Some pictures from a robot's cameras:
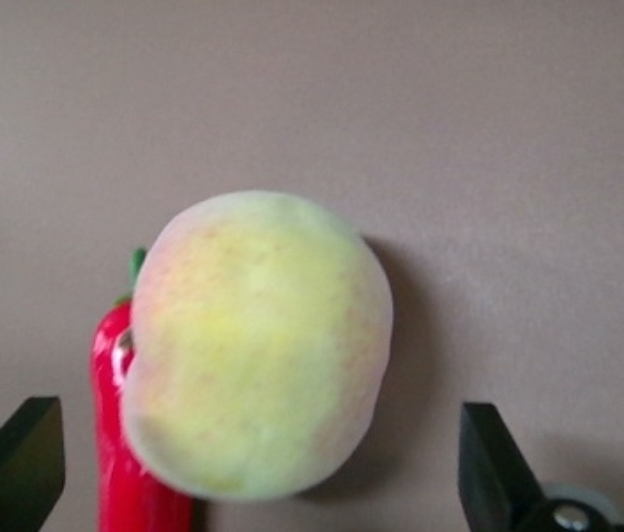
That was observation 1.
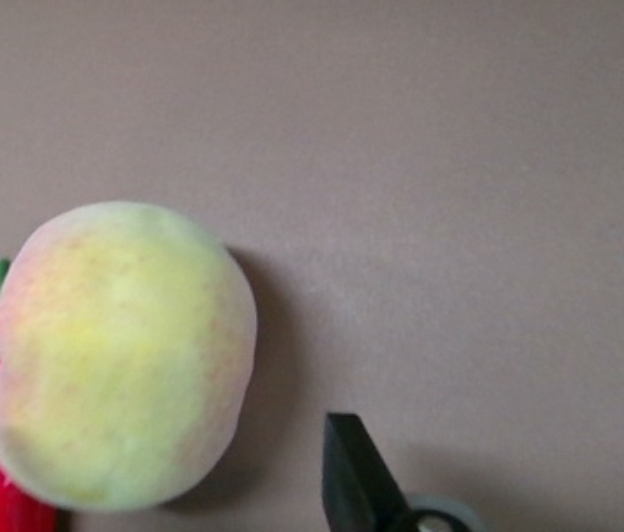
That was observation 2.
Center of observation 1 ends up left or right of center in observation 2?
Left
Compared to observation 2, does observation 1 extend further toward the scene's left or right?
Left
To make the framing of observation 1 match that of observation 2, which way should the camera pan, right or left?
Right
